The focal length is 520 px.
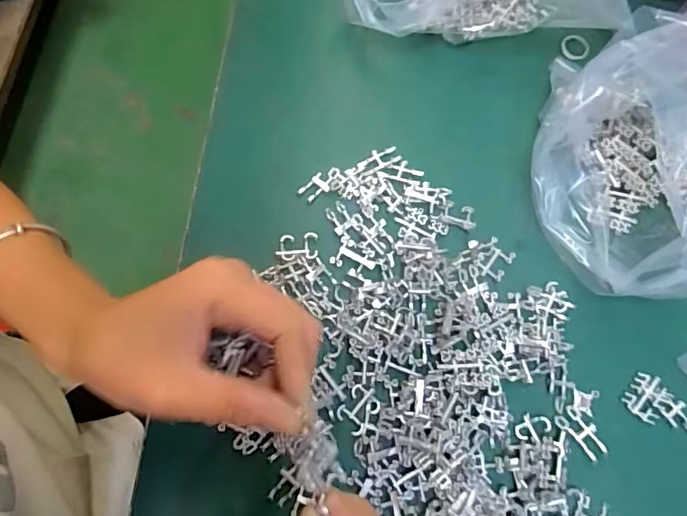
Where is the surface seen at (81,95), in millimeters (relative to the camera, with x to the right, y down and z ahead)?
(-590, -366, 1128)

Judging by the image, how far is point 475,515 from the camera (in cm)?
32.4

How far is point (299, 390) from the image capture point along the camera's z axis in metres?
0.213

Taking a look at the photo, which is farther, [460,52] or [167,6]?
[167,6]

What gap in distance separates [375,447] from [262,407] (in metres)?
0.148

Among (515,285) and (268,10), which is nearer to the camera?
(515,285)

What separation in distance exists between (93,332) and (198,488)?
151 millimetres

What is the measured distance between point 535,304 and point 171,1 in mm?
1208

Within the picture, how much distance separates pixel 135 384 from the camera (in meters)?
0.208

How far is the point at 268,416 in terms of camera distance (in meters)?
0.212

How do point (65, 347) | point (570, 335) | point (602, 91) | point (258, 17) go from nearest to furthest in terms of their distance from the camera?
point (65, 347) → point (602, 91) → point (570, 335) → point (258, 17)

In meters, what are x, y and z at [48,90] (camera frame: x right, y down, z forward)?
(-0.665, -0.377, 1.125)

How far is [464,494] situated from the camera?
0.324 m

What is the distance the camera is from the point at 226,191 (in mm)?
374

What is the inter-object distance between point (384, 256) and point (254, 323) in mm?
171

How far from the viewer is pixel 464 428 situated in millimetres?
339

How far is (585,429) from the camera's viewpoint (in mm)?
354

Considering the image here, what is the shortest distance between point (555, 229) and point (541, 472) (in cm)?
15.6

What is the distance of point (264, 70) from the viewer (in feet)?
1.323

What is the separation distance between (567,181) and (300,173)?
0.625 ft

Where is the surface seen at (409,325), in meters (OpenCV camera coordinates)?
(0.043, 0.044, 0.355)

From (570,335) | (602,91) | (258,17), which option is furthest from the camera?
(258,17)

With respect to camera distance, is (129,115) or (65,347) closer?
(65,347)
